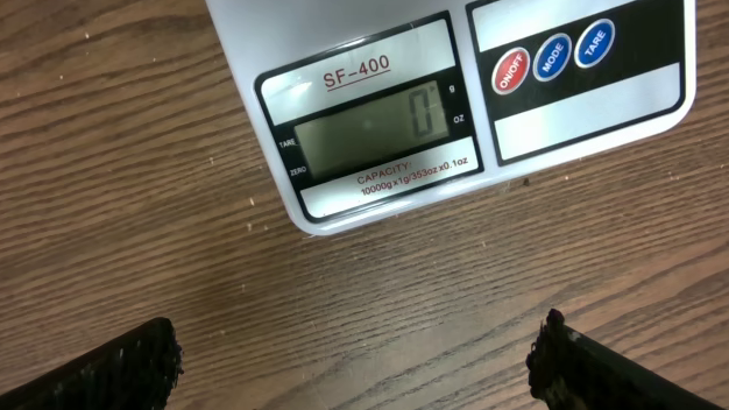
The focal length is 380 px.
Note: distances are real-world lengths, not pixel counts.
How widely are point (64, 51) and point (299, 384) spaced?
0.168 m

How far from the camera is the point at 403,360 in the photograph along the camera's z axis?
6.72 inches

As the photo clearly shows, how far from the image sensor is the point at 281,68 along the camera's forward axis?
0.410 ft

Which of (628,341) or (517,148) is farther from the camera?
(628,341)

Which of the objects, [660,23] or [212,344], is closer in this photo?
[660,23]

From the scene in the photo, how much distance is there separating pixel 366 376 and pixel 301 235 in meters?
0.072

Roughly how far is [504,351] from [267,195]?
0.412ft

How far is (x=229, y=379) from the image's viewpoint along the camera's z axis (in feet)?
0.567

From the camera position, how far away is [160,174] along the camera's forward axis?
154mm

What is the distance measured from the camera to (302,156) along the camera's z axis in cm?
13.5

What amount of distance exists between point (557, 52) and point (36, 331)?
24.2 cm

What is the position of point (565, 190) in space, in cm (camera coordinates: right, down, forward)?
(8.3, -0.6, 15.5)

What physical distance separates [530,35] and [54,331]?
0.229 meters

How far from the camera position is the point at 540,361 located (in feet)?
0.325

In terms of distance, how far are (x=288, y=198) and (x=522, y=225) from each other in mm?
96

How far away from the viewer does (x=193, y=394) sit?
17.4cm

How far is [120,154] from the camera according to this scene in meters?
0.152

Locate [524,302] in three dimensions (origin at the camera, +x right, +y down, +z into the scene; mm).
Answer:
(70, 43, 165)

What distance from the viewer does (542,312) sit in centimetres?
16.6

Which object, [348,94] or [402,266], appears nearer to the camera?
[348,94]

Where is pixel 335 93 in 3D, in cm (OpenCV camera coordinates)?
(-1.0, -3.8, 12.8)
